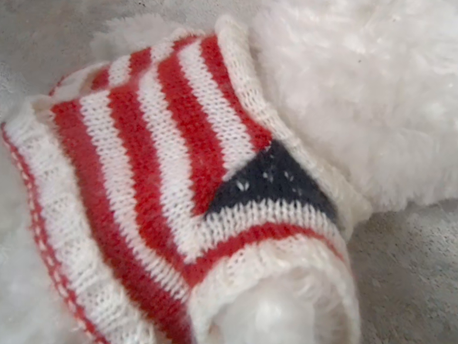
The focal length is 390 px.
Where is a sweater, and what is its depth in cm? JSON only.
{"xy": [185, 203], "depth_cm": 11.0}
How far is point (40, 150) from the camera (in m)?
0.118
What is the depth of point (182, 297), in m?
0.110
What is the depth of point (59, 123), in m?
0.124
